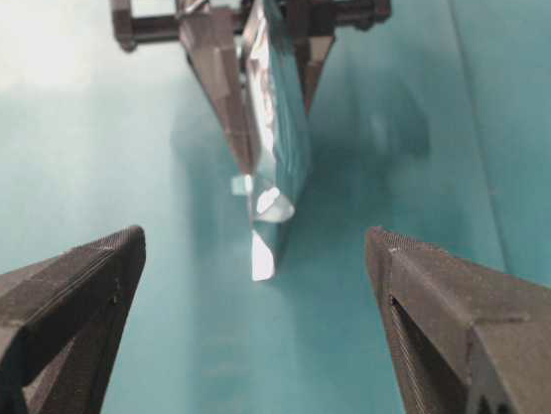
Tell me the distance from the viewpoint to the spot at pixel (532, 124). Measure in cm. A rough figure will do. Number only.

41

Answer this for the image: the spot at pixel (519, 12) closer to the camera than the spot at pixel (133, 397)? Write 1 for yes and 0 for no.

0

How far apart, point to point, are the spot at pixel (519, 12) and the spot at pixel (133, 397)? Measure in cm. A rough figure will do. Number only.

35

